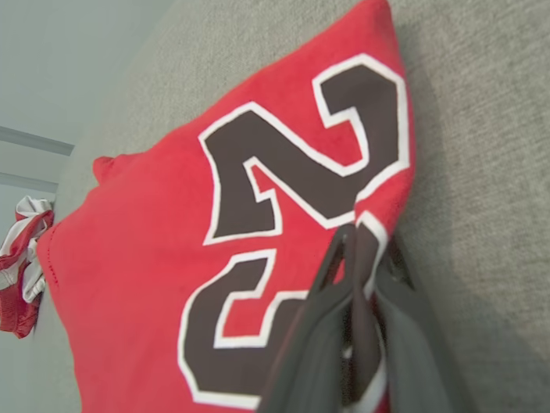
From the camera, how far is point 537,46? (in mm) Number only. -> 90
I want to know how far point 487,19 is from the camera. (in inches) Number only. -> 4.1
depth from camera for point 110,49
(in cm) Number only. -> 86.1
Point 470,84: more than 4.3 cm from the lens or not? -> Yes.
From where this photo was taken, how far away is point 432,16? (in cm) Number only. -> 12.0
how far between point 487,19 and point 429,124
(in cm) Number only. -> 3.5
